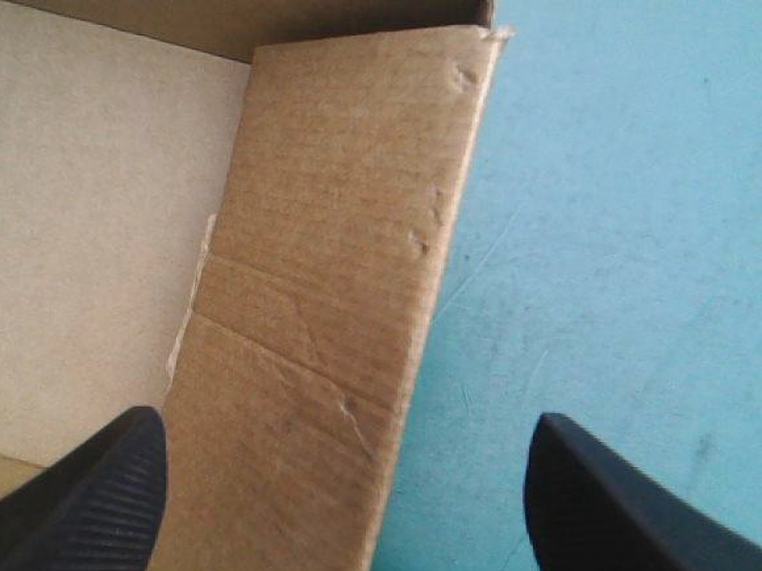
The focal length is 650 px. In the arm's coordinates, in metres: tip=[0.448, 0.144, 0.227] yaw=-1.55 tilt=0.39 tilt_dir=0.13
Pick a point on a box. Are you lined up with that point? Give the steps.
Box: at (87, 148)
Spot straight below the gripper: (356, 373)
Error right in the picture ≈ -0.107 m
Error up in the picture ≈ 0.087 m
Picture right, in the arm's axes = (cos(yaw), sin(yaw)) = (cos(-1.55), sin(-1.55)) = (0.021, -1.000)
Picture up, in the arm's axes = (-sin(yaw), cos(yaw)) = (1.000, 0.021)
Move = error right × picture right + error up × picture up = -0.107 × (0.021, -1.000) + 0.087 × (1.000, 0.021) = (0.085, 0.109) m
Target = tip + move = (0.448, 0.144) + (0.085, 0.109) = (0.533, 0.253) m
Length of the move = √(0.085² + 0.109²) = 0.138 m
Lined up (within 0.02 m)? 0.138 ≥ 0.02, so no
